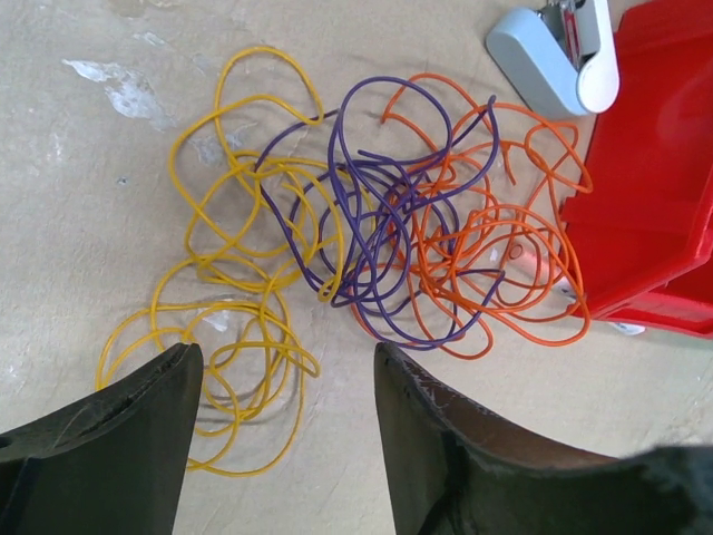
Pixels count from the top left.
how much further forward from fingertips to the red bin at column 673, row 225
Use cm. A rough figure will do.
8 centimeters.
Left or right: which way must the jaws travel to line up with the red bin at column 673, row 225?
Right.
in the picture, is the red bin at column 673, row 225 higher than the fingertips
Yep.
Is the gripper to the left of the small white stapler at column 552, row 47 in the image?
Yep.
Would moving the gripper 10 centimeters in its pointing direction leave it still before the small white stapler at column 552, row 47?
Yep.
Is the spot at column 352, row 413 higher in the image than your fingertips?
Nope.
